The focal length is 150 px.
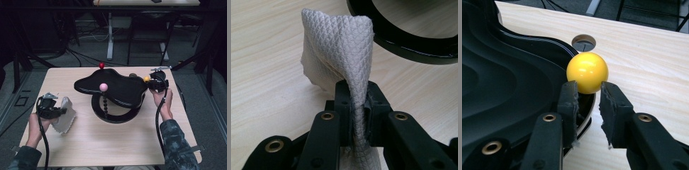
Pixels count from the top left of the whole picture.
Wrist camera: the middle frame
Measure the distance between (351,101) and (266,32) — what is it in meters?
0.21

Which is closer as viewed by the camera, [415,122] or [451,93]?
[415,122]

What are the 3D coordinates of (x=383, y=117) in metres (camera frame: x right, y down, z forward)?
(0.020, 0.017, 0.080)

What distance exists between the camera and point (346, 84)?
103mm

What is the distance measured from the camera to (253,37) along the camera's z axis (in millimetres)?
222

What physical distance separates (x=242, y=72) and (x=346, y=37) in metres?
0.18

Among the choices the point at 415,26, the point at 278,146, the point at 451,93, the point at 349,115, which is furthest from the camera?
the point at 415,26

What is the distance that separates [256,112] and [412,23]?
274mm

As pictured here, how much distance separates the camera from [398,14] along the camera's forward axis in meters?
0.27

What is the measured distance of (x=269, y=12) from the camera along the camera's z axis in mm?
242

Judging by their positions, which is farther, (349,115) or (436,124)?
(436,124)

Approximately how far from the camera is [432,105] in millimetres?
212

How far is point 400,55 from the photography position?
23.5cm

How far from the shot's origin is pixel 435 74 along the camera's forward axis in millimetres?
231

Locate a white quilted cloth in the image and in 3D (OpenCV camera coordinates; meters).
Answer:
(340, 46), at (-0.003, -0.022, 0.087)

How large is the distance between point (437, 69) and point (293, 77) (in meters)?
0.21

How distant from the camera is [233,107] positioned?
18.4cm

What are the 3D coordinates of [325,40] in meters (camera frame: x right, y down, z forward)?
(-0.011, -0.026, 0.090)
